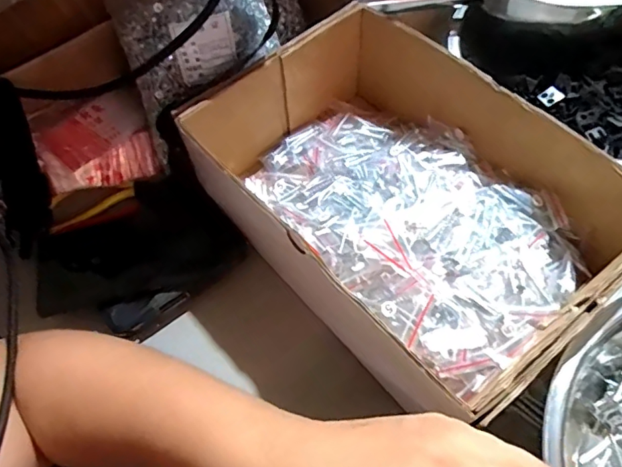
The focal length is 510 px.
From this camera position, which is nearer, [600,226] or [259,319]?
[600,226]

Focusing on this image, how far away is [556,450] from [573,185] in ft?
0.607

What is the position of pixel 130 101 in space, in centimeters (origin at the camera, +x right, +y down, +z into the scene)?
(-16.6, -12.1, 45.8)

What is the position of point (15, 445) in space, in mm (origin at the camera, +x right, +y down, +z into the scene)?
(-165, 118, 274)

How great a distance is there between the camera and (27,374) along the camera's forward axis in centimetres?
28.3

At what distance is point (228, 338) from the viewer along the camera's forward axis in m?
0.406

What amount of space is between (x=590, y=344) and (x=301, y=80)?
295 millimetres

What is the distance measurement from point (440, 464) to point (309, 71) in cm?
33.5

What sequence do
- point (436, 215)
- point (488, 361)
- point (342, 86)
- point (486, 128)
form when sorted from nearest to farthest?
point (488, 361), point (436, 215), point (486, 128), point (342, 86)

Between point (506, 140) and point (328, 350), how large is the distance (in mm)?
214

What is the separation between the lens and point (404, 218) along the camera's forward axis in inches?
14.19

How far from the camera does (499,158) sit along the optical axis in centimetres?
40.8

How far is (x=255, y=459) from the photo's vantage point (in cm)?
22.0

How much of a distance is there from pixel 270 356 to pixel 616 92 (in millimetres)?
343

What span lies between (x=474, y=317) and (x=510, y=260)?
50mm

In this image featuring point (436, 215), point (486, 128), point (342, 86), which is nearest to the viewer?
point (436, 215)

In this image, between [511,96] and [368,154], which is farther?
[368,154]

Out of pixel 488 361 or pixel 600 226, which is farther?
pixel 600 226

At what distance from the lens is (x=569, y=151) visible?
36.8 cm

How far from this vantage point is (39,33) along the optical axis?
360 millimetres

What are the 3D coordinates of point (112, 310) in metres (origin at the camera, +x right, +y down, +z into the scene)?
(-0.152, 0.059, 0.382)

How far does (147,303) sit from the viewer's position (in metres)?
0.388

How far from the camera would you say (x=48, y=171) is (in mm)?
408
